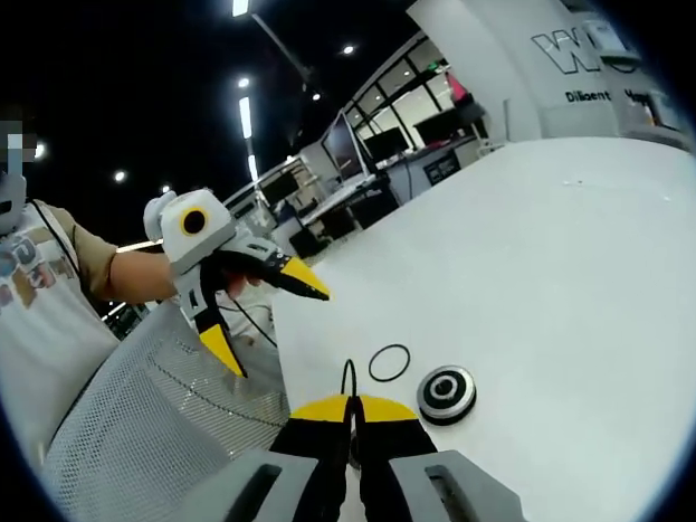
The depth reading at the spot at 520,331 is 6.1 inches.
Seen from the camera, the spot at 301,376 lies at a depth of 10.1 inches.
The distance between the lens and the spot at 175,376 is 9.2 inches.
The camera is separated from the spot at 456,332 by 7.8 inches.
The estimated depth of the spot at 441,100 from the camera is 103.4 inches.
